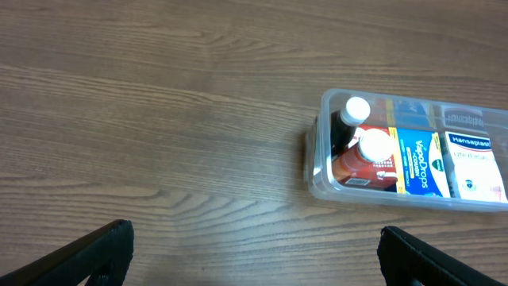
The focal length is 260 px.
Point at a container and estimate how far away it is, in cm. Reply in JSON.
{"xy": [398, 111], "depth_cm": 35.3}
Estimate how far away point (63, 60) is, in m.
0.40
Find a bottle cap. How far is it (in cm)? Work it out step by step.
Pixel: (355, 112)
Edge pixels: (344, 122), (365, 101)
Apparent size = √((365 − 344)² + (122 − 101)²) = 30 px
Physical size ≈ 3.4 cm
Depth = focal length × physical size ÷ apparent size = 260 × 3.4 ÷ 30 = 29.5 cm
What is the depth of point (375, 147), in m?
0.27
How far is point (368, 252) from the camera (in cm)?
35.6
